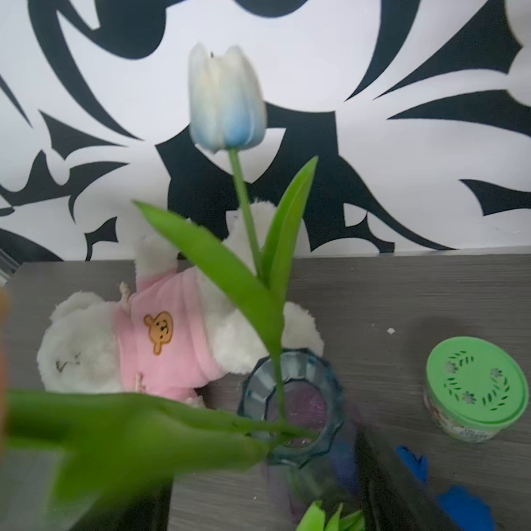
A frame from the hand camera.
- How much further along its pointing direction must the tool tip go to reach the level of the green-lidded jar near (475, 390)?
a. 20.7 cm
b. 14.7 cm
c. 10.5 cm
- c
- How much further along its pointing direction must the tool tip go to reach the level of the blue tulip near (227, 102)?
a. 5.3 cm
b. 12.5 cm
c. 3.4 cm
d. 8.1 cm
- d
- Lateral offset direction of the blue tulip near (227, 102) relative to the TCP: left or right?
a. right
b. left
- b
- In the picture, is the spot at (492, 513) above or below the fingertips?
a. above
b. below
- b
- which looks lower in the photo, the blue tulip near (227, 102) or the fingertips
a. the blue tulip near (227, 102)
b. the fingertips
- b
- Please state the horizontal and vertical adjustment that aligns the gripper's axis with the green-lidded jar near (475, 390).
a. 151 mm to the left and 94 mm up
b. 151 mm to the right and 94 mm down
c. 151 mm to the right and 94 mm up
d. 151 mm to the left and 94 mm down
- b
